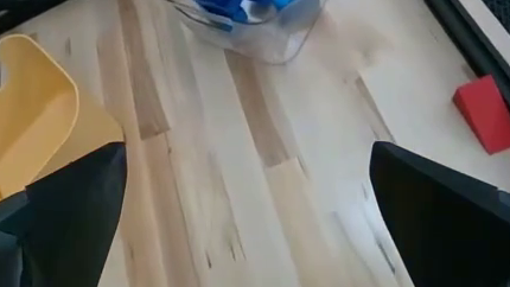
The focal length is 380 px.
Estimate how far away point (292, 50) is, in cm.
44.4
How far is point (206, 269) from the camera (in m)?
0.380
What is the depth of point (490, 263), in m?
0.065
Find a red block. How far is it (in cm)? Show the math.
Location: (486, 114)
Endpoints: (469, 81), (505, 150)
Span in the image = √((505 - 469)² + (150 - 81)²) = 78 px
True span ≈ 6.6 cm
Depth = focal length · true span / span in the image = 380 · 6.6 / 78 = 32.2 cm
